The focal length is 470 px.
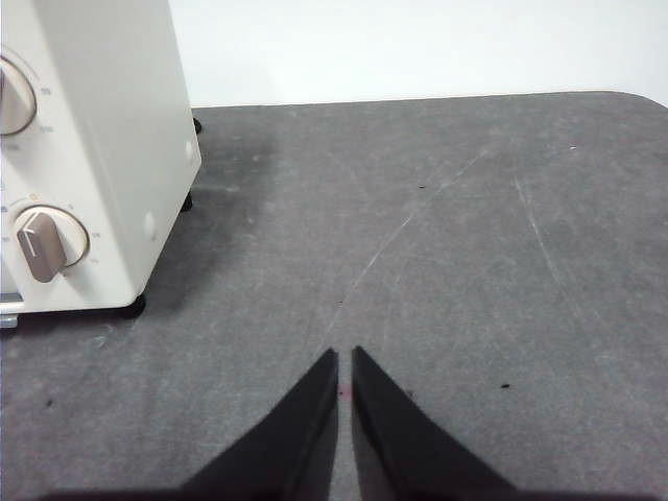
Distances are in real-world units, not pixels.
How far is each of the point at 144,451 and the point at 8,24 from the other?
197 mm

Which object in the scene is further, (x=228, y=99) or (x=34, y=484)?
(x=228, y=99)

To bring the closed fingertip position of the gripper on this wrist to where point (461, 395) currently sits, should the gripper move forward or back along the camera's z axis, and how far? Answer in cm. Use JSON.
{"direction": "forward", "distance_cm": 12.8}

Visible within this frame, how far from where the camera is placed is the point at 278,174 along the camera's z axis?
0.49 meters

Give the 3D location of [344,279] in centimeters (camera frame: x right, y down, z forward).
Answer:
(0.2, 2.2, 33.9)

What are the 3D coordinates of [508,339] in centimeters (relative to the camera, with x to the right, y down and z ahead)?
(10.0, 5.5, 28.4)

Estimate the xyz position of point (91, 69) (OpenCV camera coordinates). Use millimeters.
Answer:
(-123, -88, 232)

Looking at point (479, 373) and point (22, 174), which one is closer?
point (22, 174)

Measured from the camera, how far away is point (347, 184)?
1.535 ft

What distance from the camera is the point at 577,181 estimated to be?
460 millimetres

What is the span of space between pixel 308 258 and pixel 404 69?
1.406 ft

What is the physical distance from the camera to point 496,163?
1.642 ft

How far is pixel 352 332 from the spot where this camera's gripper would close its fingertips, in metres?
0.17

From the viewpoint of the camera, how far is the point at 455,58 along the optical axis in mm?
673

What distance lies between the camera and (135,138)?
28.2cm

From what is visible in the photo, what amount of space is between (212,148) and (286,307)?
0.31 meters

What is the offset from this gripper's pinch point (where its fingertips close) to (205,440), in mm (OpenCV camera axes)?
(-68, 65, 109)

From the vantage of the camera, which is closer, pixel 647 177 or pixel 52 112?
pixel 52 112

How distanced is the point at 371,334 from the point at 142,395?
0.13 m

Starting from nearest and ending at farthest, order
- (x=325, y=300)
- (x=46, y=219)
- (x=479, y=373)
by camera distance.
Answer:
(x=46, y=219), (x=479, y=373), (x=325, y=300)

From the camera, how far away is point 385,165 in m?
0.50

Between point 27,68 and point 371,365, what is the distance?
0.649 ft

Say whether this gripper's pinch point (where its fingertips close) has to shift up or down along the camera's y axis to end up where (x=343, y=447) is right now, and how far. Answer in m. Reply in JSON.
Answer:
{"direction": "down", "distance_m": 0.065}

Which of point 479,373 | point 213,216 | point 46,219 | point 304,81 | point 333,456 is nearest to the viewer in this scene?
point 333,456

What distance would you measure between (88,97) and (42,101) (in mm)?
24

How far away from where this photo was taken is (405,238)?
381 mm

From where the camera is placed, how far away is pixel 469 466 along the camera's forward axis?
0.07 metres
